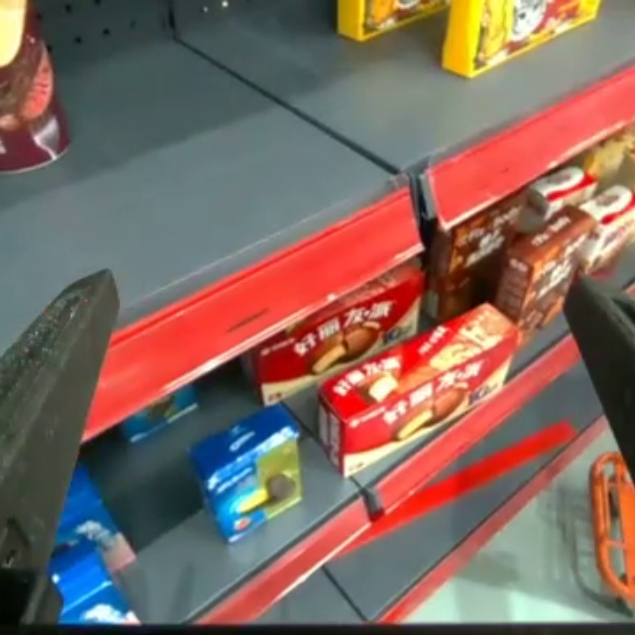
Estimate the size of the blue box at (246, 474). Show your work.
Real size ≈ 9.8 cm
Endpoints: (205, 498), (298, 445)
Apparent size = √((298 − 205)² + (498 − 445)²) = 107 px
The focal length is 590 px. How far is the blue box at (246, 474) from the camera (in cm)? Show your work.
Depth = focal length × real size ÷ apparent size = 590 × 9.8 ÷ 107 = 54.0 cm
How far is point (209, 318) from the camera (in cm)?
28.4
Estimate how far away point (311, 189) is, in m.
0.33
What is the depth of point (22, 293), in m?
0.28
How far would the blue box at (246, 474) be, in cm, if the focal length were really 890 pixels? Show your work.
Depth = focal length × real size ÷ apparent size = 890 × 9.8 ÷ 107 = 81.5 cm
